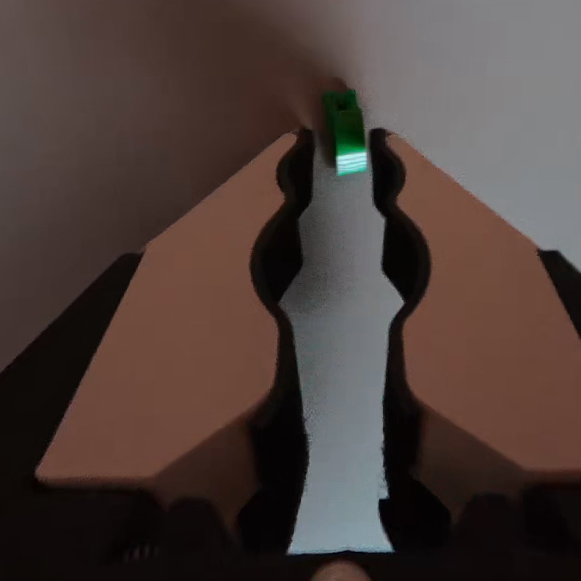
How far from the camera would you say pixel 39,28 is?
136 mm.
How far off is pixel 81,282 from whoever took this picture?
145 mm.
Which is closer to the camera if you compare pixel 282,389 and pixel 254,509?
Pixel 282,389.
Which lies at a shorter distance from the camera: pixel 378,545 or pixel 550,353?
Pixel 550,353.
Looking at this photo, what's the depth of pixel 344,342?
160 mm.
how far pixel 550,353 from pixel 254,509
99 mm.
